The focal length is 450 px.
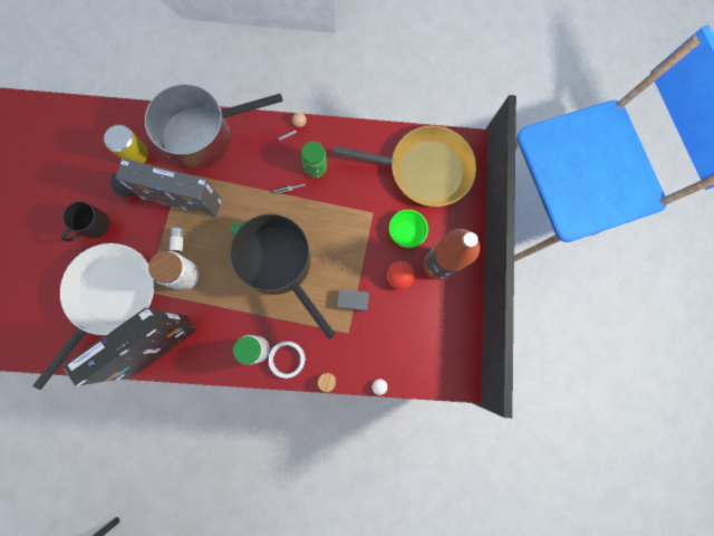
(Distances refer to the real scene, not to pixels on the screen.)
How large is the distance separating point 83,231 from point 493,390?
1129mm

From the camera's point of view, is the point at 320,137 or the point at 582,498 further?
the point at 582,498

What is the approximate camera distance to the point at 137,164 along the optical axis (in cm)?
112.0

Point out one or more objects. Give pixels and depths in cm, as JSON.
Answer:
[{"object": "mug", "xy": [81, 219], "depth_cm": 125.1}, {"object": "box", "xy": [170, 188], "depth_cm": 111.4}, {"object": "block", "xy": [353, 299], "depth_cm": 121.4}]

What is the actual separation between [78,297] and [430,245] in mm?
967

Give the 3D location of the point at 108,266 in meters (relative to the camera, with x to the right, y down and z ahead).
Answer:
(-0.676, -0.005, 1.230)

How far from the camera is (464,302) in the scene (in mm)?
1261

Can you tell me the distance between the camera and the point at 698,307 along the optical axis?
2.00 meters

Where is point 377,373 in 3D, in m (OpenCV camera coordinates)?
(0.056, 0.284, 1.219)

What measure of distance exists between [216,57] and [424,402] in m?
1.81

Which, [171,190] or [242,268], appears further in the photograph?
[242,268]

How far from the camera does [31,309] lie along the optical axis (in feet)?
3.97

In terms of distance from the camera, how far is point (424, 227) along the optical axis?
126.4cm

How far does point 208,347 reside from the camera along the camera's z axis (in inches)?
47.70

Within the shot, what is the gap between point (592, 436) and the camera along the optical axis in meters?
1.89

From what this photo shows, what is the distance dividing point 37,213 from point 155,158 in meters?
0.35

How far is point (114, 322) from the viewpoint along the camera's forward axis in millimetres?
1206

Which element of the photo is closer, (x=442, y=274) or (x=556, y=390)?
(x=442, y=274)
